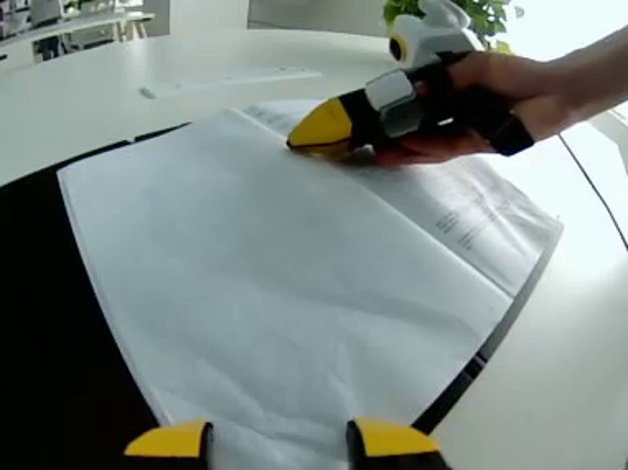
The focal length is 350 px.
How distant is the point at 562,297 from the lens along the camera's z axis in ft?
0.71

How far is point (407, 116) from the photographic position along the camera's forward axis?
0.25 meters

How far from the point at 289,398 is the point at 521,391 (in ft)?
0.41

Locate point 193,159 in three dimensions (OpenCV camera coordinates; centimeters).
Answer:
(-9.4, -6.2, 26.0)

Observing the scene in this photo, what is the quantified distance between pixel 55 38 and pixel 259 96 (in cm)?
429.1

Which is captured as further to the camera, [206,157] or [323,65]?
[323,65]

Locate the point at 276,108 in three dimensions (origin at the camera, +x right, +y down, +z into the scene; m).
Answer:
(-0.037, -0.133, 0.345)

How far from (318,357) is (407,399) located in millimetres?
45

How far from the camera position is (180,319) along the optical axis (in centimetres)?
15.0

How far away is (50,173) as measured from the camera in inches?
9.03

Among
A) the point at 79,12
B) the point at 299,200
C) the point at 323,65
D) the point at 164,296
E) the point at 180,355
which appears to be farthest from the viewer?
the point at 79,12

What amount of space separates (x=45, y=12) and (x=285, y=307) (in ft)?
15.55

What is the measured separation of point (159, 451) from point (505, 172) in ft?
1.40

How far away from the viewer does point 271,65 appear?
573 mm

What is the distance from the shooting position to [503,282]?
0.657 feet

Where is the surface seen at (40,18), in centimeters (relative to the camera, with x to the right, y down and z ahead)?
(-308.8, -269.1, 252.9)

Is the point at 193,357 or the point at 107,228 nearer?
the point at 193,357

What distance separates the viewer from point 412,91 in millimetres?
232

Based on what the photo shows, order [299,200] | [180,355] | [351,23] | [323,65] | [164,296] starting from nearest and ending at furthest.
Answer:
1. [180,355]
2. [164,296]
3. [299,200]
4. [323,65]
5. [351,23]

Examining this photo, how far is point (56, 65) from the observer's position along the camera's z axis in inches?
22.59

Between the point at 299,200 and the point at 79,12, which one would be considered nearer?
the point at 299,200

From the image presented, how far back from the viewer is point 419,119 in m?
0.25

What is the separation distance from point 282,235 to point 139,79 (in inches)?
16.56
